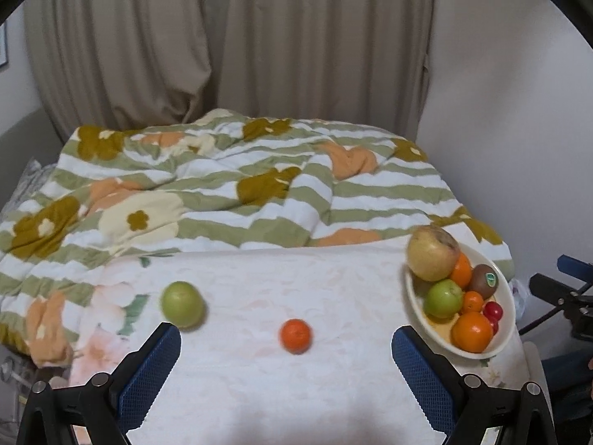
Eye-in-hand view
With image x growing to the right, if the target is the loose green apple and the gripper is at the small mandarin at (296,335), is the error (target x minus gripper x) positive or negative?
Negative

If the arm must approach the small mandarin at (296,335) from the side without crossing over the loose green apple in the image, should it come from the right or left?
Right

